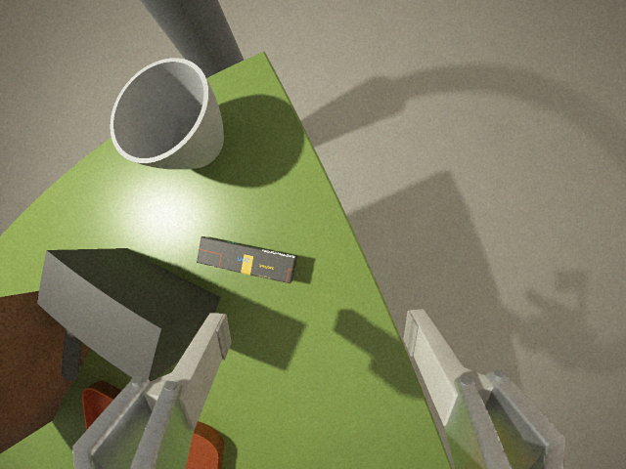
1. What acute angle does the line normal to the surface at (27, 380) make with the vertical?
90 degrees
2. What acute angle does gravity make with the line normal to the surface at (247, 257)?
0 degrees
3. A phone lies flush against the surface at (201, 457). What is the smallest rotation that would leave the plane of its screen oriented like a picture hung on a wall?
90 degrees
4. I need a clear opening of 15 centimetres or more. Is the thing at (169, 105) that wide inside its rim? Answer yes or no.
no
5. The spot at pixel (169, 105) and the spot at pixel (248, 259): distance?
15 centimetres
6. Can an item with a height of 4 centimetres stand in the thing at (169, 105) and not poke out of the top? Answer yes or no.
yes
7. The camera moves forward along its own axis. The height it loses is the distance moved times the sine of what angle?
88 degrees
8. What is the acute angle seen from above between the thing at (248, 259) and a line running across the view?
11 degrees
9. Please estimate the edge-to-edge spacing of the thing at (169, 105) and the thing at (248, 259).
5 centimetres
